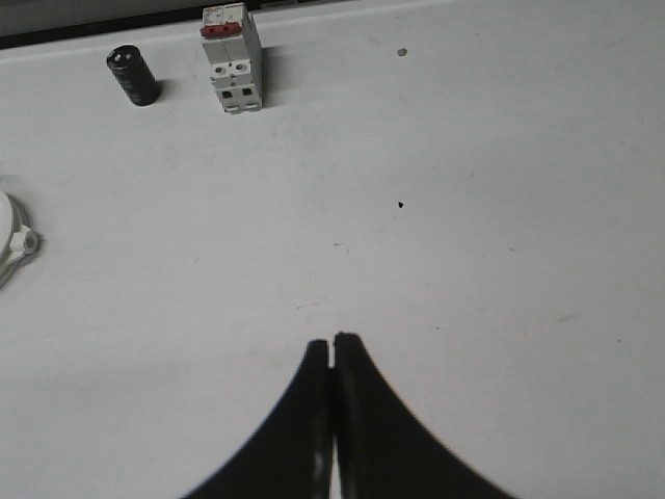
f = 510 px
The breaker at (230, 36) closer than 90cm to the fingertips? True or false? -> True
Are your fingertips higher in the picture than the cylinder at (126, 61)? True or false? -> False.
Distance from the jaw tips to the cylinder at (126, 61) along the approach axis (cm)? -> Looks like 37.1cm.
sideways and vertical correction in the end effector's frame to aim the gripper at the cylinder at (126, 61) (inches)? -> It's 7.1in to the left and 2.2in up.
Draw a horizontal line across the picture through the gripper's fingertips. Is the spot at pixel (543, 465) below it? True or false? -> True.
